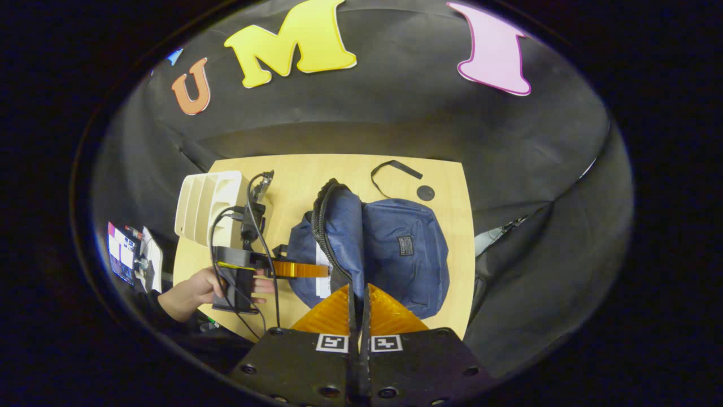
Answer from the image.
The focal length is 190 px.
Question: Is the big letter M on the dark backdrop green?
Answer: No, it's yellow

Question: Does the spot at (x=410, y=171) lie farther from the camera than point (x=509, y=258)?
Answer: no

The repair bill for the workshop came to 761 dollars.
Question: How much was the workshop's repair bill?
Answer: The repair bill was 761 dollars.

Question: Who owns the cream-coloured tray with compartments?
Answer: Can't tell from the photo

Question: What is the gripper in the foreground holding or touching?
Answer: The blue fabric bag

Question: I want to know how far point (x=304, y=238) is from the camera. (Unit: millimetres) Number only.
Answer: 440

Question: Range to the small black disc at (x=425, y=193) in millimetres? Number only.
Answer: 509

